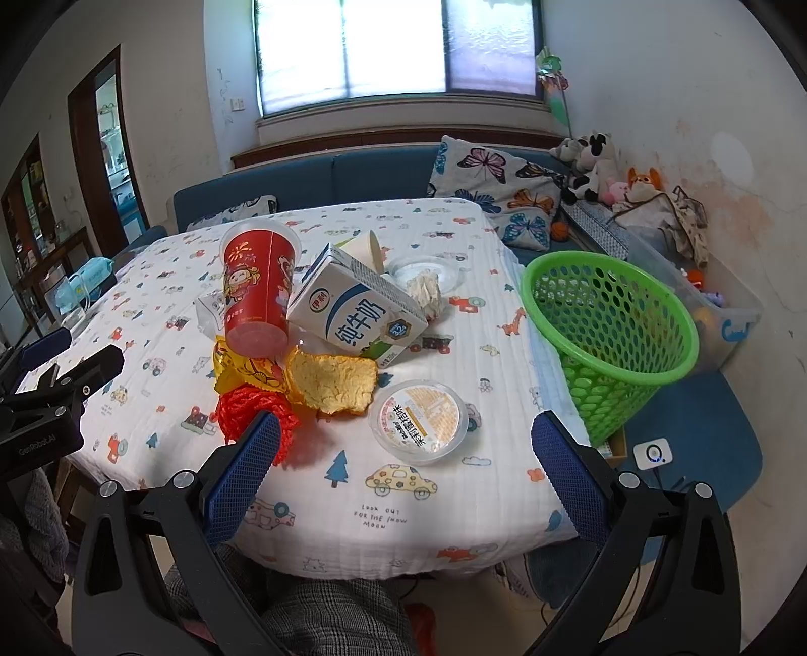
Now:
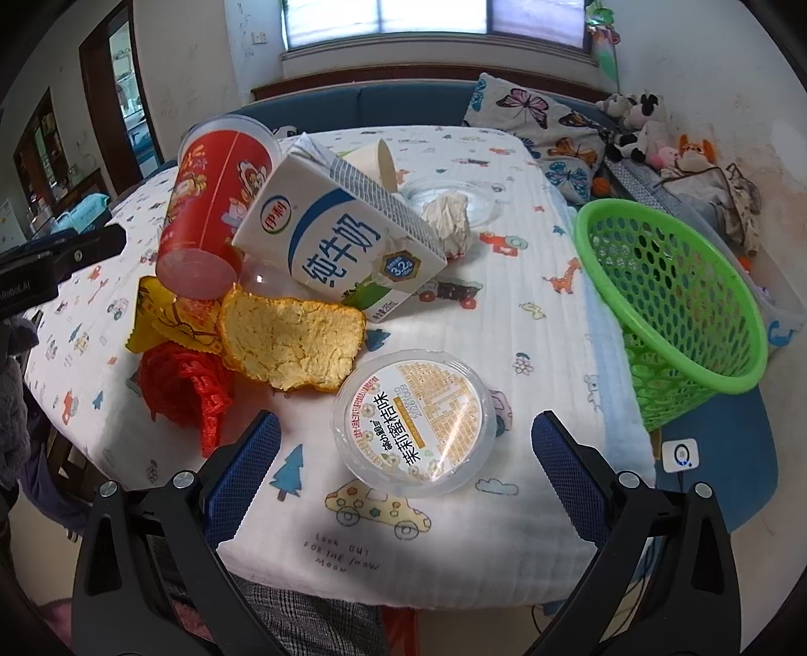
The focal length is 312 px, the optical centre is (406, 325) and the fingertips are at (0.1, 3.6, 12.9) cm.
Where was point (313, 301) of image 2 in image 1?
[342, 356]
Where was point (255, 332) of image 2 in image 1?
[306, 378]
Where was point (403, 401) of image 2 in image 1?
[411, 409]
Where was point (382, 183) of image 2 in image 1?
[377, 269]
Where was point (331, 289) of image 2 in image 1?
[353, 347]
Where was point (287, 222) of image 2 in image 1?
[326, 305]
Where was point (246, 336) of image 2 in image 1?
[301, 380]
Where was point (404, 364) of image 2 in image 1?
[408, 388]
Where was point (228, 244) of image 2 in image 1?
[283, 319]
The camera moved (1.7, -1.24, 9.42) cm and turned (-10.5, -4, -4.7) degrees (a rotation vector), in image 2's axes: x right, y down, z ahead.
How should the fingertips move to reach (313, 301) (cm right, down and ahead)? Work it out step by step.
Same point in image 1: (342, 356)
Lens distortion: small
Corrected for the turn = (342, 356) rotated by (10.5, 4, 4.7) degrees = (364, 294)
Parallax in x = 364 − 313 = 51 px
Pixels from centre = 364 − 406 = -42 px
Depth = (focal length × move right − pixels from centre × move ahead) / parallax = (312 × 1.7 − (-42) × 9.42) / 51 = (530.4 − (-395.64)) / 51 = 926.04 / 51 = 18.2 cm
Right of the camera ≈ -5.6 cm
Down from the camera ≈ -1.5 cm
From the fingertips = (right, down, depth) − fingertips = (-5.6, -1.5, 18.2) − (0.1, 3.6, 12.9) = (-5.7, -5.1, 5.3) cm
If I closed now, would that point be between the fingertips? no
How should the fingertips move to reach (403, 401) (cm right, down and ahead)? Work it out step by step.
Same point in image 1: (411, 409)
Lens distortion: small
Corrected for the turn = (411, 409) rotated by (10.5, 4, 4.7) degrees = (428, 351)
Parallax in y = 351 − 401 = -50 px
Pixels from centre = 351 − 325 = 26 px
Depth = (focal length × move down − pixels from centre × move ahead) / parallax = (312 × (-1.24) − 26 × 9.42) / (-50) = (-386.88 − 244.92) / (-50) = -631.8 / (-50) = 12.6 cm
Right of the camera = (x − centre x) × depth / focal length = (403 − 406) × 12.6 / 312 = -0.1 cm
Down from the camera = (y − centre y) × depth / focal length = (401 − 325) × 12.6 / 312 = 3.1 cm
From the fingertips = (right, down, depth) − fingertips = (-0.1, 3.1, 12.6) − (0.1, 3.6, 12.9) = (-0.2, -0.5, -0.3) cm
If I closed now, would that point be between the fingertips? yes
